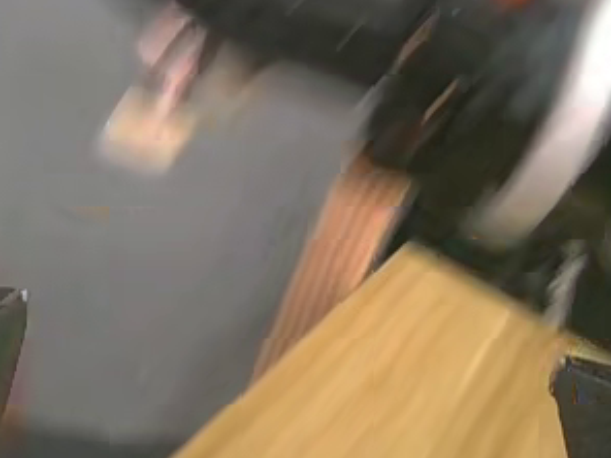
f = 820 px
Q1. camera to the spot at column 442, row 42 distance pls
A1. Roughly 19.3 centimetres.

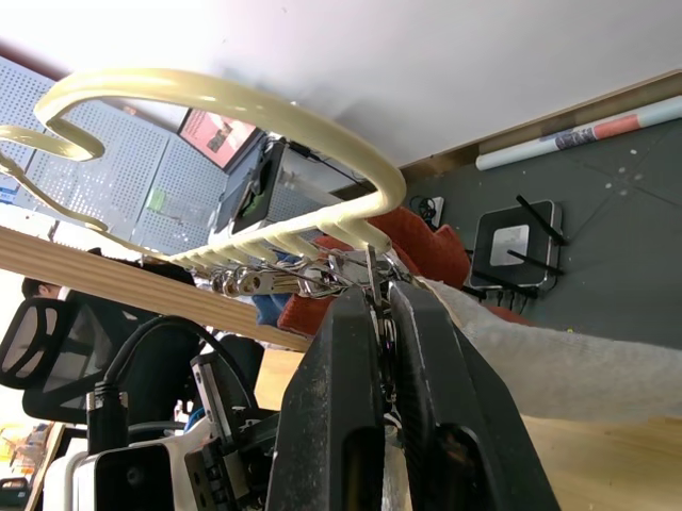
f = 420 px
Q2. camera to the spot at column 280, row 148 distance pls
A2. Roughly 120.4 centimetres.

